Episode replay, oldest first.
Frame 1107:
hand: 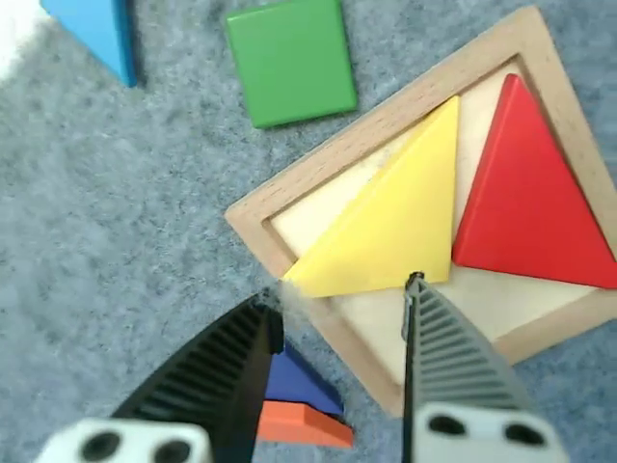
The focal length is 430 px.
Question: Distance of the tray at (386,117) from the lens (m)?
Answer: 0.140

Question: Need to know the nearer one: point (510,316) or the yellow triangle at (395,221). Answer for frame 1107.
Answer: yellow triangle at (395,221)

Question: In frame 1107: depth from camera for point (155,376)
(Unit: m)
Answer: 0.092

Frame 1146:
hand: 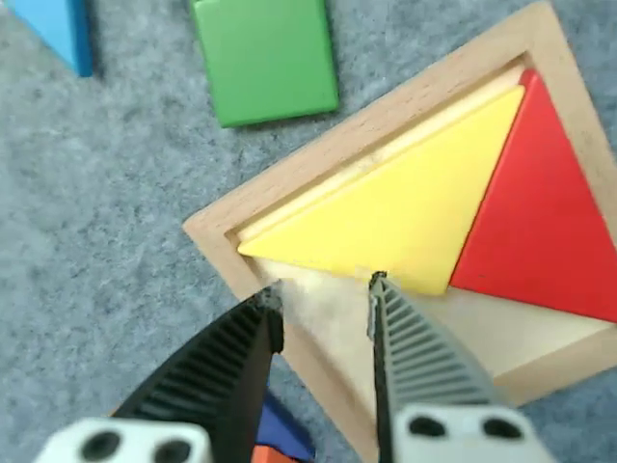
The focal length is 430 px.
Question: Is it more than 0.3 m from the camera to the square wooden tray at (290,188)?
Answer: No.

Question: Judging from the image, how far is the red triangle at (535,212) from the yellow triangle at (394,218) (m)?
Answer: 0.041

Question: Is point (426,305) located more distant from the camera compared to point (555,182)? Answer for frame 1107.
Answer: No.

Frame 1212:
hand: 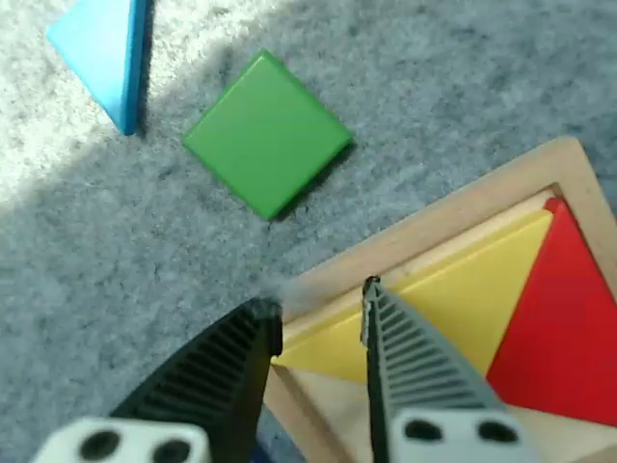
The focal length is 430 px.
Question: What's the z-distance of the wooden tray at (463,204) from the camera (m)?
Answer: 0.124

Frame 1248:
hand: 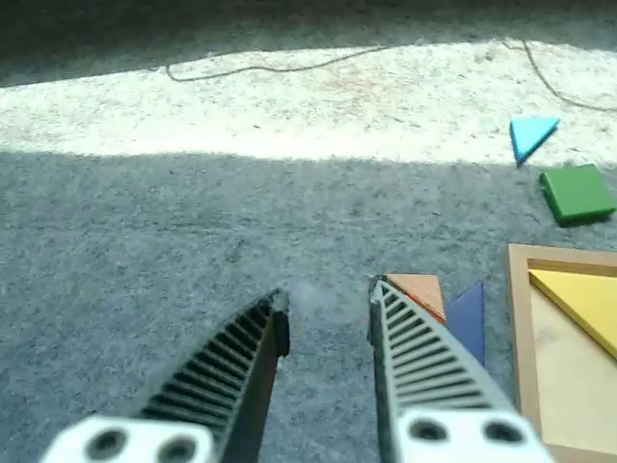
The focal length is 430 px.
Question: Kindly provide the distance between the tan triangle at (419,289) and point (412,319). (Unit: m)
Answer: 0.170

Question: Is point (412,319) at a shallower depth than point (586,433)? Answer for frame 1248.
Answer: Yes.

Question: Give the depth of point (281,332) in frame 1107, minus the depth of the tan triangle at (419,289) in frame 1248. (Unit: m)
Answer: -0.146

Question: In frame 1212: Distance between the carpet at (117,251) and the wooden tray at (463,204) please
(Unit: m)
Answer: 0.109

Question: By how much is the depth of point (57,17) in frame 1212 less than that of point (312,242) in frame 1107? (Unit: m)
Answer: 0.043

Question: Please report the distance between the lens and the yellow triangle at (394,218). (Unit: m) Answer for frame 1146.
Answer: 0.131

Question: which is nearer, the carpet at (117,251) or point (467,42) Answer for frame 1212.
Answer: point (467,42)

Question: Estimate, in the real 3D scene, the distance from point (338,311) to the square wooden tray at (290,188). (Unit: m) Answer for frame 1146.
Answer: 0.047

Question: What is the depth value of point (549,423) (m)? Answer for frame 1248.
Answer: 0.234

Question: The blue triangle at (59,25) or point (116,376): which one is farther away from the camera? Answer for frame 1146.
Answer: point (116,376)

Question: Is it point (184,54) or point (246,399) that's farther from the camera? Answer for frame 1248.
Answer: point (184,54)

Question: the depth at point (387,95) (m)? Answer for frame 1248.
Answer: 0.349

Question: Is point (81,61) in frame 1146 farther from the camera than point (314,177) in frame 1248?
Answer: No.

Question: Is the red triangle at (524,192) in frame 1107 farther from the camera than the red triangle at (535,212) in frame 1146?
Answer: Yes.

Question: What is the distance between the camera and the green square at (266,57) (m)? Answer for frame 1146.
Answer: 0.118

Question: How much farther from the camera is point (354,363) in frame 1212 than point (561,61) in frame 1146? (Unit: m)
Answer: 0.023

